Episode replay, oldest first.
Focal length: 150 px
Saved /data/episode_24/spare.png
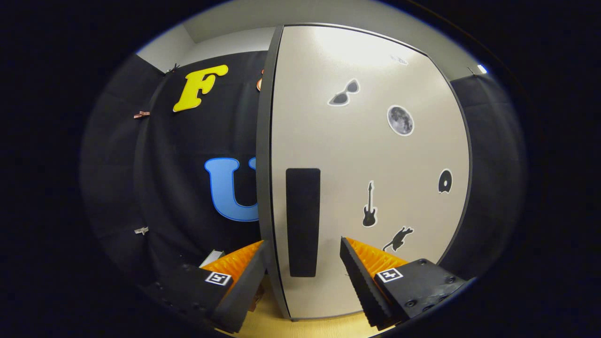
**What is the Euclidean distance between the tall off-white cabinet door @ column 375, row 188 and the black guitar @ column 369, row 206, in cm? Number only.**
2.6

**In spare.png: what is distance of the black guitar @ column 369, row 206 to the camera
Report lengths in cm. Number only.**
16.6

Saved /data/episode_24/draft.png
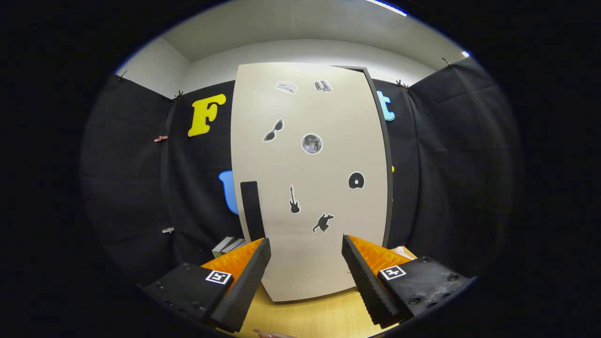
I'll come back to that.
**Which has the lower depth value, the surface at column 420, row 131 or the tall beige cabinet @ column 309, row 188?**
tall beige cabinet @ column 309, row 188

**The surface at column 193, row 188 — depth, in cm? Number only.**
76.1

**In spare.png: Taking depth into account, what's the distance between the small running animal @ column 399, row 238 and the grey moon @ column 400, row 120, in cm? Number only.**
18.5

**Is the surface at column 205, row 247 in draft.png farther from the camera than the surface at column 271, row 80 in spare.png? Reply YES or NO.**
YES

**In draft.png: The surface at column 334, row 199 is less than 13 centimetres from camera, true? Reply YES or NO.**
NO

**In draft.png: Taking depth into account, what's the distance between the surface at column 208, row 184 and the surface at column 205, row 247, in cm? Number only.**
50.7

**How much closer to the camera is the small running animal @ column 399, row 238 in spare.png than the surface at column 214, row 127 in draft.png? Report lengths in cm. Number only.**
61.5

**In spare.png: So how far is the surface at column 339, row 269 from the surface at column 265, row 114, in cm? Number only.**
24.7

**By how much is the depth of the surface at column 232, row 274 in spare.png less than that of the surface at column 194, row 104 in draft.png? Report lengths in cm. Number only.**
68.8

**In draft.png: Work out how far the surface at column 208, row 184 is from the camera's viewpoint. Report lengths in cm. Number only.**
78.5

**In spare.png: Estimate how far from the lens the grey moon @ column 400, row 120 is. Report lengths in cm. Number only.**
15.7

